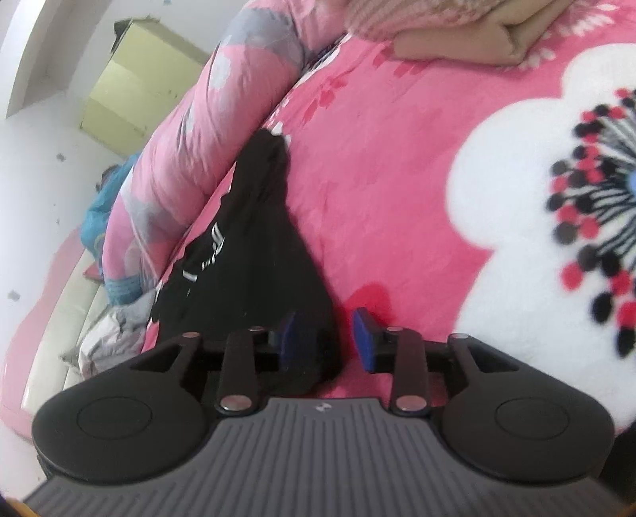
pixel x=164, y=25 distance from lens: 167 cm.
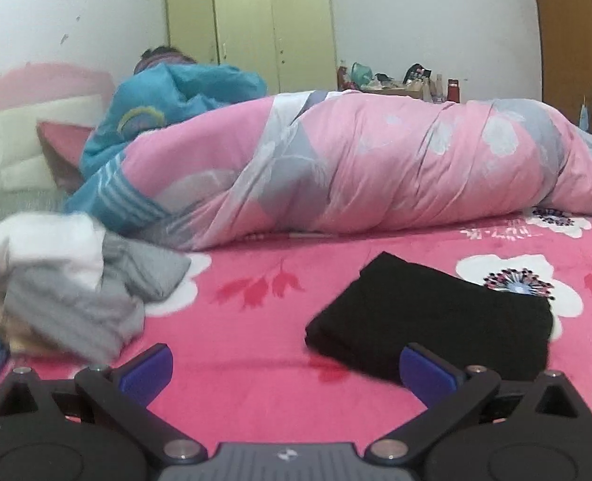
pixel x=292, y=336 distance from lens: 42 cm.
